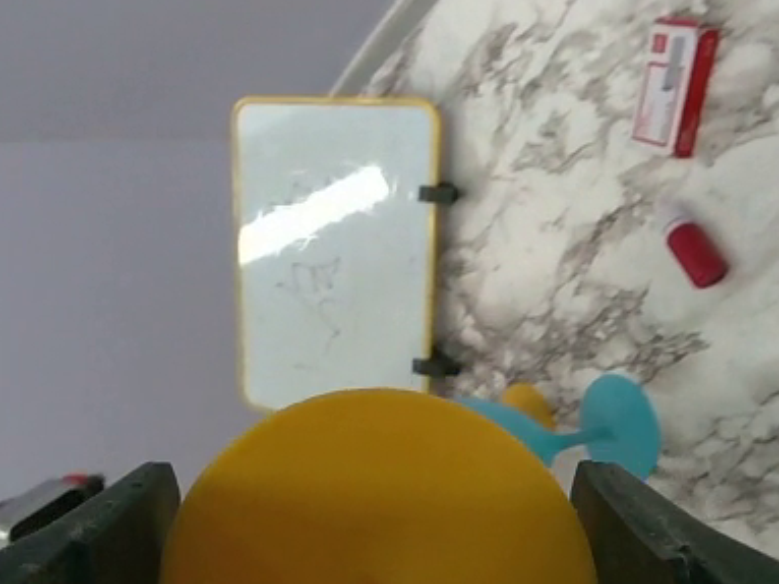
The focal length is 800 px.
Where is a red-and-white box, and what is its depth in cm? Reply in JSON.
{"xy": [682, 45], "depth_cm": 42.7}
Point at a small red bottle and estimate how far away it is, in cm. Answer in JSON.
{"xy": [690, 243], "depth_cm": 43.9}
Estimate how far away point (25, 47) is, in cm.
69.4
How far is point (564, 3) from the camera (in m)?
0.53
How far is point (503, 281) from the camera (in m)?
0.63
